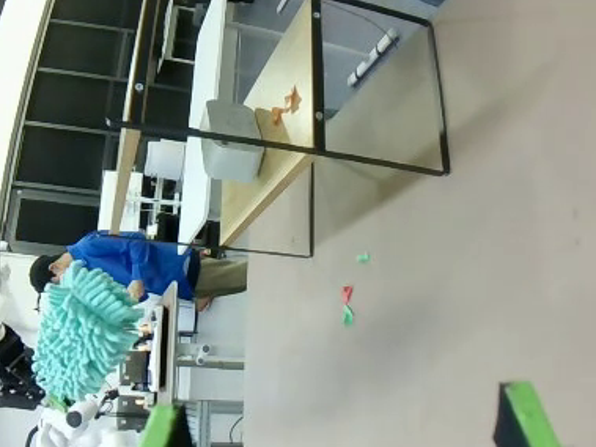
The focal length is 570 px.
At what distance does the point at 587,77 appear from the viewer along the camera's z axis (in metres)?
0.432

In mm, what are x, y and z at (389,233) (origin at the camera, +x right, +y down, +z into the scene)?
(118, 13, 736)

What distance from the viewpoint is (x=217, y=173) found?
0.749 m

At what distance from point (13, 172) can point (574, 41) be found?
5.344 metres

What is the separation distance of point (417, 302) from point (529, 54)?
0.302 metres

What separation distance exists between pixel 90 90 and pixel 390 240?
17.120ft

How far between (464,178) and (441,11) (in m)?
0.228

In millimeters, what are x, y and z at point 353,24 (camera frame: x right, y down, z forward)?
(257, -909, 2514)

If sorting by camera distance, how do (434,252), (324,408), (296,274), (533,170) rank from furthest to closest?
1. (296,274)
2. (324,408)
3. (434,252)
4. (533,170)

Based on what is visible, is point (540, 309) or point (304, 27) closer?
point (540, 309)

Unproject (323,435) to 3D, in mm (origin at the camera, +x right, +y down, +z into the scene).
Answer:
(41, 325, 843)

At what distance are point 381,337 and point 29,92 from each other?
5258mm

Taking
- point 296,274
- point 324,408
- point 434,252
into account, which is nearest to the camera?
point 434,252

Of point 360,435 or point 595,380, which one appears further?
point 360,435

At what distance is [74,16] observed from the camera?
537.9 cm

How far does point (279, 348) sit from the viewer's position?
109.4cm

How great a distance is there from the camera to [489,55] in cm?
56.8

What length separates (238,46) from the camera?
7.062 feet

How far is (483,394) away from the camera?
51.1cm

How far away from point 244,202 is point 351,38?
199.7cm

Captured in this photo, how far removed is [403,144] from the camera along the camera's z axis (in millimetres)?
725

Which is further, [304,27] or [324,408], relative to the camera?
[324,408]

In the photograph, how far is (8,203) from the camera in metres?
4.871
